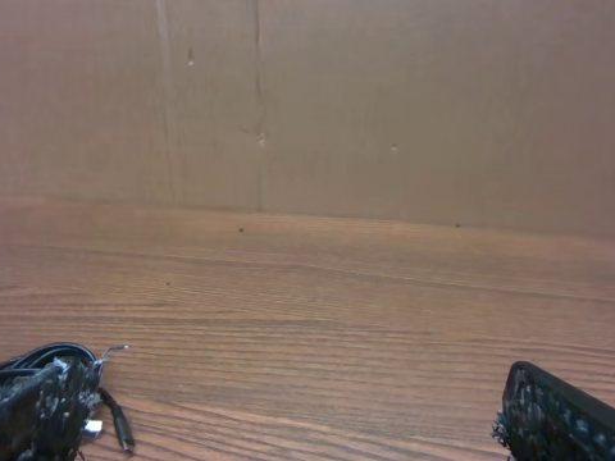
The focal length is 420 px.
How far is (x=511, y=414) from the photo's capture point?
92mm

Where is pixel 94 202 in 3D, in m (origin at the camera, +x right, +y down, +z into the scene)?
(-0.356, -0.046, 0.688)

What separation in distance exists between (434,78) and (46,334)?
1.754ft

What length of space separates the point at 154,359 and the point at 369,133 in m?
0.403

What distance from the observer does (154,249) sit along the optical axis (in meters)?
0.544

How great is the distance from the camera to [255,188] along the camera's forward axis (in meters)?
0.645

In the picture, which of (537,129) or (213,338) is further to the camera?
(537,129)

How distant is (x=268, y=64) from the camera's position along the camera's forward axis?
22.53 inches

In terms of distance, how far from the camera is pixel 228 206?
66.4 centimetres

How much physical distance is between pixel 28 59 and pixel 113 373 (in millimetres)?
536

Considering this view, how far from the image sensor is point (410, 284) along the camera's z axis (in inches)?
18.57

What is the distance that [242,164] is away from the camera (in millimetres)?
633

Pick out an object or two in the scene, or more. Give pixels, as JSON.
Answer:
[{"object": "cables", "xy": [5, 372]}]

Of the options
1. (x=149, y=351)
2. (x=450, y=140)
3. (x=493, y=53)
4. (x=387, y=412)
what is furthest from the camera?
(x=450, y=140)

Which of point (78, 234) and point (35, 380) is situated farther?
point (78, 234)

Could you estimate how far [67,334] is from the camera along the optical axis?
15.21 inches

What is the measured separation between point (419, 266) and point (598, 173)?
0.951ft

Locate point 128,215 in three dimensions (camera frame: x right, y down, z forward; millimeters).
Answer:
(-276, -23, 639)
